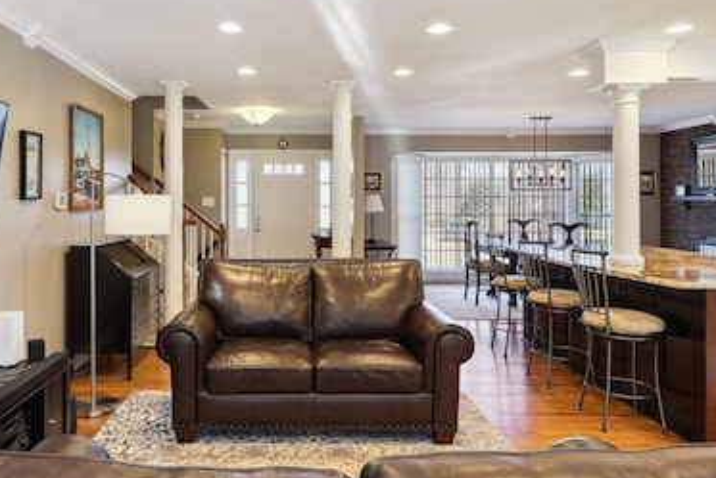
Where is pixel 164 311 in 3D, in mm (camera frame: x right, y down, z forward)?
(-1807, 669, 5592)

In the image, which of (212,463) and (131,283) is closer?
(212,463)

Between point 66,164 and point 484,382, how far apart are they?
3530 millimetres

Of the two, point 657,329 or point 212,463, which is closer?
point 212,463

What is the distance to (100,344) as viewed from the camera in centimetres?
458

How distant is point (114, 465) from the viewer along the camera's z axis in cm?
102

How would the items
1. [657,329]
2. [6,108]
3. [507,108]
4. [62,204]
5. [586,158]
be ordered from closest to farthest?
1. [6,108]
2. [657,329]
3. [62,204]
4. [507,108]
5. [586,158]

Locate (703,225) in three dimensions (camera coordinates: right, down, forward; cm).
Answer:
(466, -21, 876)

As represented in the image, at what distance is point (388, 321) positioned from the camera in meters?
3.89

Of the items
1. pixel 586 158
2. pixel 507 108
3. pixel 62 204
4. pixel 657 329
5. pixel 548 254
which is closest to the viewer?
pixel 657 329

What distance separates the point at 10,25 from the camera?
345cm

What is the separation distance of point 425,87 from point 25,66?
3572 millimetres

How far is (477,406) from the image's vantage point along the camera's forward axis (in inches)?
163

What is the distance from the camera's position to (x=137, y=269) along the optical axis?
4.84 meters

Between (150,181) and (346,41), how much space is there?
3.23 m

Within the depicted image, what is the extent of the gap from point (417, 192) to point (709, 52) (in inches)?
217

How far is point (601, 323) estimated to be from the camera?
149 inches

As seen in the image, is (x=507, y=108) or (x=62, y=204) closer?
(x=62, y=204)

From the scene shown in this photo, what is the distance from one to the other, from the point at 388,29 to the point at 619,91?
1712mm

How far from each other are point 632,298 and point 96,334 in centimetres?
383

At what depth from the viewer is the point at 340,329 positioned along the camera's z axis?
387 cm

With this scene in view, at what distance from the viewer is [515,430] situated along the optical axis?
3.75 metres

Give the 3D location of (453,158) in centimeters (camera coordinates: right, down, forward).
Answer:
(147, -128, 964)
